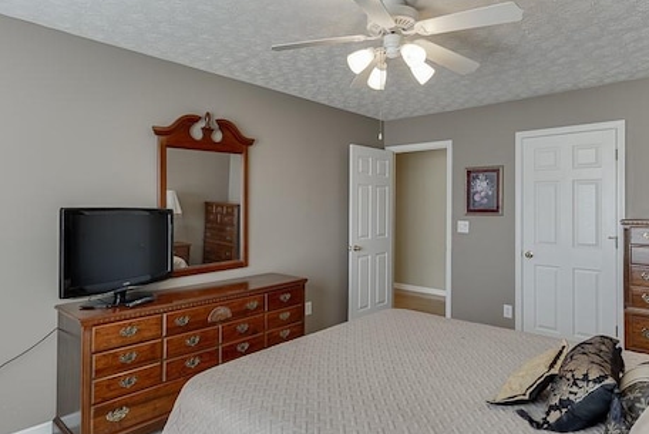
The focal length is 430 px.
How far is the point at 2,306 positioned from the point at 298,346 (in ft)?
5.60

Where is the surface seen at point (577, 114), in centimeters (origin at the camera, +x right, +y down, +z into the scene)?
(225, -91, 368)

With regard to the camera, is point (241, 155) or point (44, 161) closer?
point (44, 161)

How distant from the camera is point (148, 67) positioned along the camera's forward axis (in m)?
3.02

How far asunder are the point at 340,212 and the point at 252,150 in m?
1.27

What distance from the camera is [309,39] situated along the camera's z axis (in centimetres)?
261

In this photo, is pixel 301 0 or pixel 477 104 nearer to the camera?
pixel 301 0

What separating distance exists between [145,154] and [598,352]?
2854 millimetres

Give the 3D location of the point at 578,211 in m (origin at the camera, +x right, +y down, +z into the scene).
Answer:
(2.26, -0.05, 3.70)

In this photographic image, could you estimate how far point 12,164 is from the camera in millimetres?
2479

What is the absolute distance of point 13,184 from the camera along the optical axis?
2.49 metres

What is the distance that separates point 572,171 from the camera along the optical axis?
372 centimetres

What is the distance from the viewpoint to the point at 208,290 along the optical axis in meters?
3.05

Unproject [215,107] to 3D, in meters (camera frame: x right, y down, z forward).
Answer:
(-0.87, -0.88, 3.43)

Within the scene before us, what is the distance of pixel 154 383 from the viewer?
259 cm

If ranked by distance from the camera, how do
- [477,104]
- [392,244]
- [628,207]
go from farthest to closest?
[392,244], [477,104], [628,207]

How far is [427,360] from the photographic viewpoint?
1.99m

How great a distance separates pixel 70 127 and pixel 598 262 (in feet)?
13.6

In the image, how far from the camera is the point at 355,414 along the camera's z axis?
147 cm

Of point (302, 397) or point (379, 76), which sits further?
point (379, 76)

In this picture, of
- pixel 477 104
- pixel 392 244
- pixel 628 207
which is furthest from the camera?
pixel 392 244

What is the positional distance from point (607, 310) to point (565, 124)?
166cm

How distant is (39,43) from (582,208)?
4227mm
